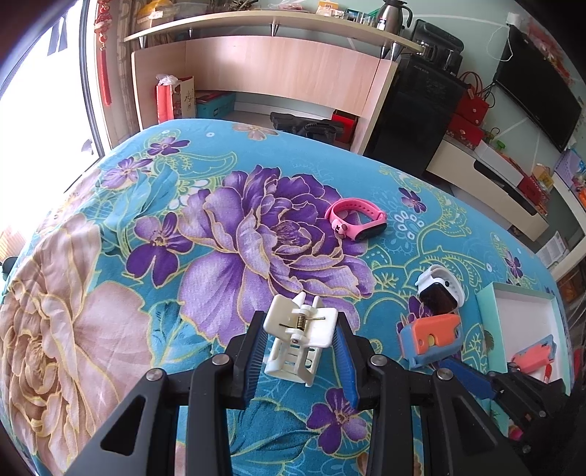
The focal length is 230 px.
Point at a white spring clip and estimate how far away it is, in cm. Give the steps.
Location: (300, 339)
Endpoints: (263, 327), (330, 346)
Apparent size = √((330 − 263)² + (346 − 327)²) = 70 px
Real size ≈ 3.4 cm
Distance = focal length × real size ÷ apparent size = 230 × 3.4 ÷ 70 = 11.2 cm
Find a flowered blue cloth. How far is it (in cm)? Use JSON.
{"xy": [110, 256], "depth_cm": 15.3}
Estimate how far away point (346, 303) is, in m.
0.180
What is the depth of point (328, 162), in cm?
29.2
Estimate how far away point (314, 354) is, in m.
0.127
